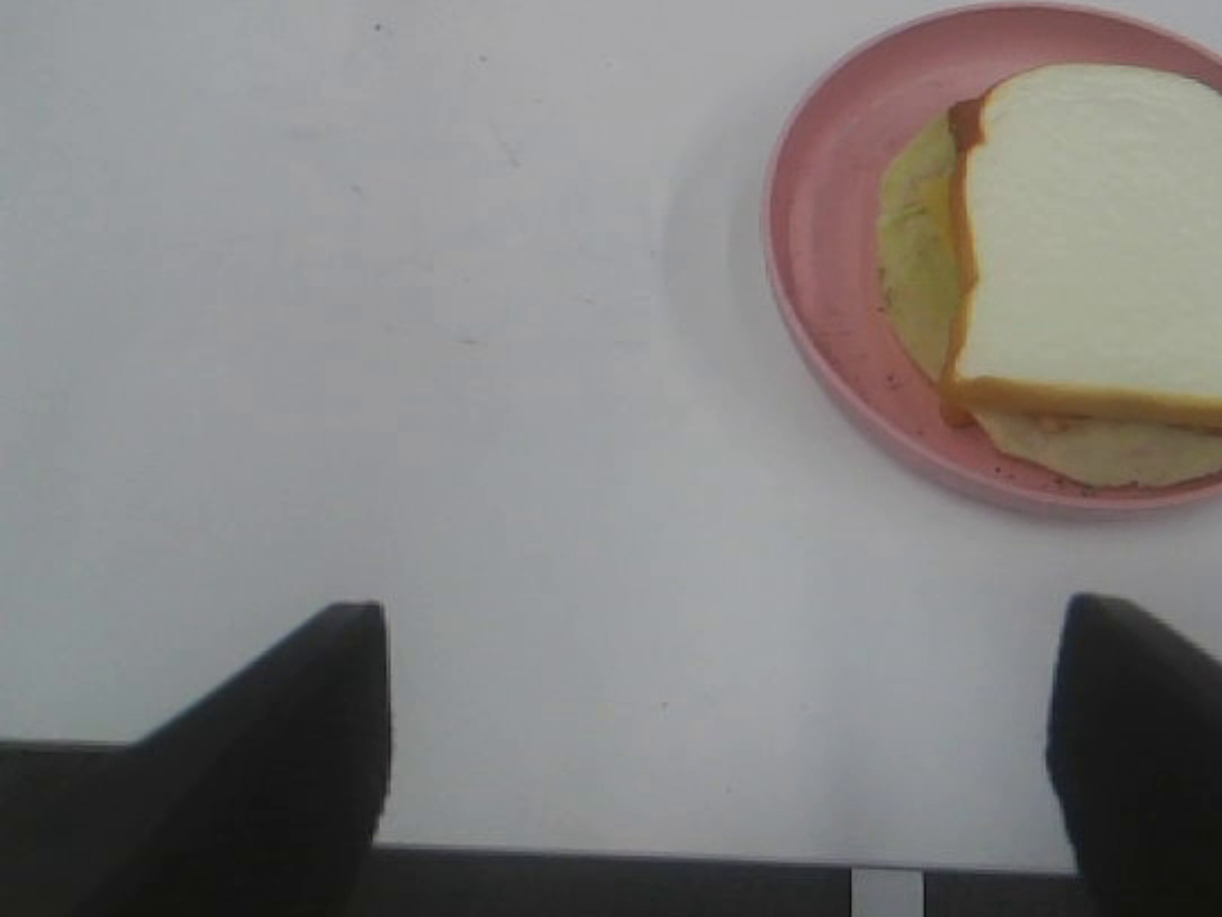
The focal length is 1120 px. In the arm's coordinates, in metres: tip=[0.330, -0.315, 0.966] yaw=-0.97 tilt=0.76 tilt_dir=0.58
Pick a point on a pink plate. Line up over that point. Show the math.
Pink plate: pixel (825, 229)
Where the gripper would land: (684, 792)
Gap right in the image ≈ 0.050 m
Gap up in the image ≈ 0.194 m
Image right, in the arm's axes = (cos(yaw), sin(yaw)) = (cos(-0.97), sin(-0.97)) = (0.565, -0.825)
Image up, in the arm's axes = (-sin(yaw), cos(yaw)) = (0.825, 0.565)
Move = gap right * image right + gap up * image up = 0.050 * (0.565, -0.825) + 0.194 * (0.825, 0.565) = (0.188, 0.068) m
Goal = tip + move = (0.330, -0.315) + (0.188, 0.068) = (0.518, -0.247) m
Distance to move = sqrt(0.188^2 + 0.068^2) = 0.200 m
Lined up before moving (within 0.02 m)? 0.200 >= 0.02, so no
